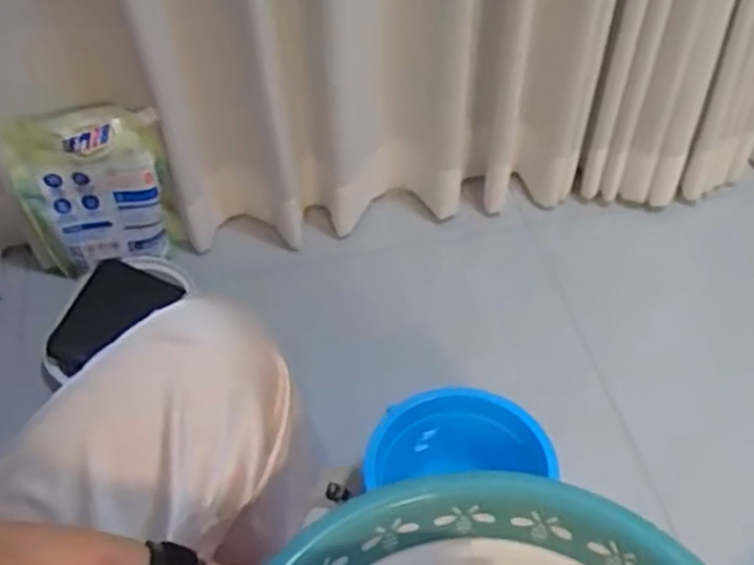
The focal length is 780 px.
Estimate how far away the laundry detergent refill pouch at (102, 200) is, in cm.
109.6
